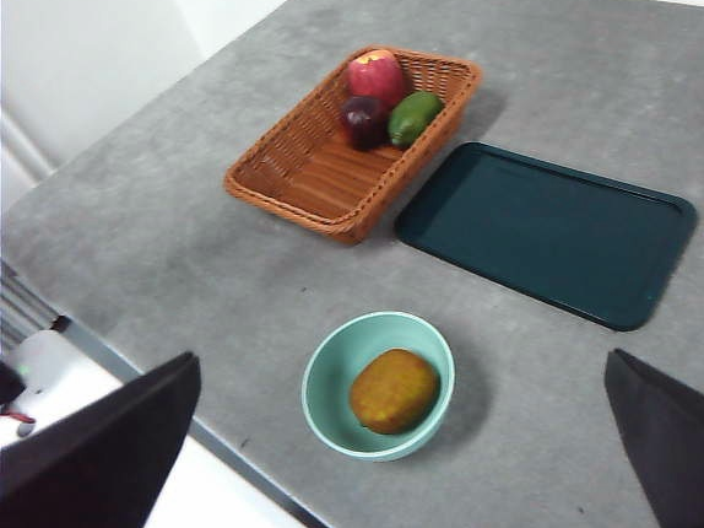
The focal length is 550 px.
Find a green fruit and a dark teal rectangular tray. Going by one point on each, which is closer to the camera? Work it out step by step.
Green fruit: pixel (416, 118), depth ≈ 62.4 cm
Dark teal rectangular tray: pixel (546, 231), depth ≈ 55.2 cm
Depths: 55.2 < 62.4
Closer to the camera: dark teal rectangular tray
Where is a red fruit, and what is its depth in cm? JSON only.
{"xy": [377, 71], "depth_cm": 66.9}
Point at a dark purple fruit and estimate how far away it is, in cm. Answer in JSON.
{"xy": [364, 118], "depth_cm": 63.6}
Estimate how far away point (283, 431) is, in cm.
47.6
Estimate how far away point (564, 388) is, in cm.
45.0
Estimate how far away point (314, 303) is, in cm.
55.5
